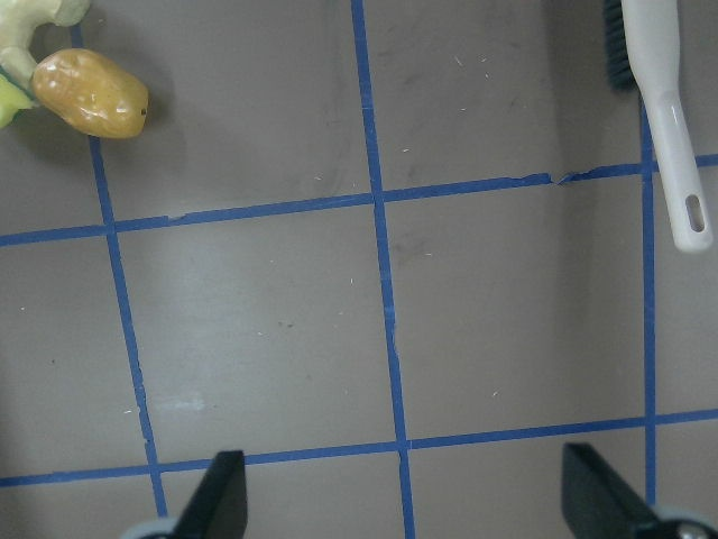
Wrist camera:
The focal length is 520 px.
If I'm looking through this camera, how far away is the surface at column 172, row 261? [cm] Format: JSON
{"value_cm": 47.5}
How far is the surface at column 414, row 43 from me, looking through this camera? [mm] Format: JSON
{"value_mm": 439}
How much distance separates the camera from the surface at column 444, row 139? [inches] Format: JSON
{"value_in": 17.8}
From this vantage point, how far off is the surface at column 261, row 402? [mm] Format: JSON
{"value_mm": 499}
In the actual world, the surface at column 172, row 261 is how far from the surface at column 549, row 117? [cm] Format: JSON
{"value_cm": 35.7}
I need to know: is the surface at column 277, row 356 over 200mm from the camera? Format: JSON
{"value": true}
